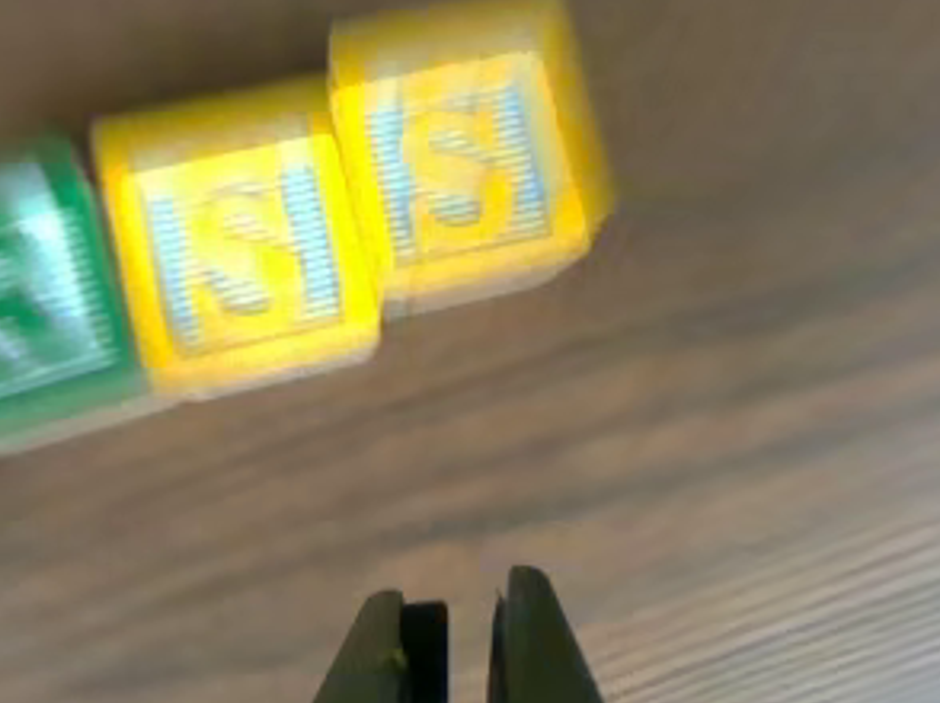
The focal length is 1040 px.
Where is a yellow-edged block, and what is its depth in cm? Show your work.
Position in the image: (241, 250)
Edges: (118, 266), (349, 213)
Size in the image = √((349 − 118)² + (266 − 213)²) = 237 px
Physical size ≈ 3.1 cm
Depth = focal length × physical size ÷ size in the image = 1040 × 3.1 ÷ 237 = 13.6 cm
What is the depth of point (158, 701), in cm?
15.8
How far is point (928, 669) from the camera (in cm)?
16.8
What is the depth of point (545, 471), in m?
0.168
